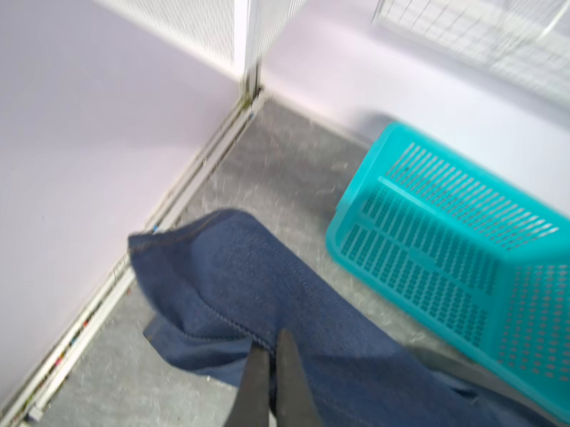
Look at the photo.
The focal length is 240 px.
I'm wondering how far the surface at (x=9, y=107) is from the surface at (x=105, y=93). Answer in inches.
Around 3.5 inches, point to point.
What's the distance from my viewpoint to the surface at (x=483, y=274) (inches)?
18.3 inches.
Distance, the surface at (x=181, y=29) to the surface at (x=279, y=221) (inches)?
Around 12.4 inches.
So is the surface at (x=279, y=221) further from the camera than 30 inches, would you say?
No.
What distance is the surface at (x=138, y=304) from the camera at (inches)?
Estimated at 13.8 inches.
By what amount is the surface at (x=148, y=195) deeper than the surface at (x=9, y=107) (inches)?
Roughly 8.8 inches.
